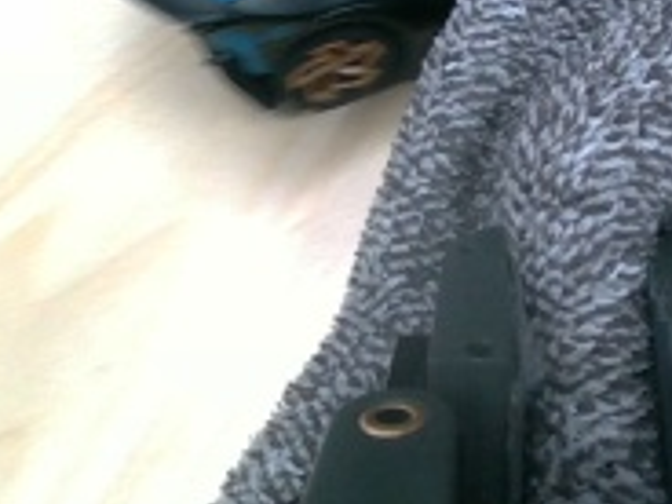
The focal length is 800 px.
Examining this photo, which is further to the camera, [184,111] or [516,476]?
[184,111]

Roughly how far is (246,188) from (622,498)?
9.1 cm

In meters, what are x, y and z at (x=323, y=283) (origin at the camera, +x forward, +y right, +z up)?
(0.138, -0.002, -0.005)

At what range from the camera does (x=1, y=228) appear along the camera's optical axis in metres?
0.151

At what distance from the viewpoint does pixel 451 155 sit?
4.17 inches

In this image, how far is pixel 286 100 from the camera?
14.0 cm

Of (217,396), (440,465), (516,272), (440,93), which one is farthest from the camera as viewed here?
(217,396)

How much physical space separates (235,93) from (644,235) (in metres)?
0.091

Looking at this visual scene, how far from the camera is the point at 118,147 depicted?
153mm

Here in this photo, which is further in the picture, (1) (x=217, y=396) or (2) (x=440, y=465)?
(1) (x=217, y=396)

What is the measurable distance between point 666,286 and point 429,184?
0.038 meters

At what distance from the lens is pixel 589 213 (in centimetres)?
8.6

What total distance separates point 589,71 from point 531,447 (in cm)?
4.6

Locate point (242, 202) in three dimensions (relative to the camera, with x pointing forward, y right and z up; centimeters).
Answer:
(14.6, -1.6, 0.9)

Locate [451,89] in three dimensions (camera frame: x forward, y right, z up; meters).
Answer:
(0.109, 0.016, 0.023)

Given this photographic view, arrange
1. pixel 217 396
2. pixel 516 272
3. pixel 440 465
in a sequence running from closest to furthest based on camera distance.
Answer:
pixel 440 465 < pixel 516 272 < pixel 217 396

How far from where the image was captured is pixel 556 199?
3.48 inches

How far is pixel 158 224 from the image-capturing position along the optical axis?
147mm

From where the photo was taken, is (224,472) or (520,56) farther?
(224,472)

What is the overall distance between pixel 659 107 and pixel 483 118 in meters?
0.026

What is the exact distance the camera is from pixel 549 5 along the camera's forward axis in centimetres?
10.4

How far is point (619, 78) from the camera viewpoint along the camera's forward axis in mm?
90
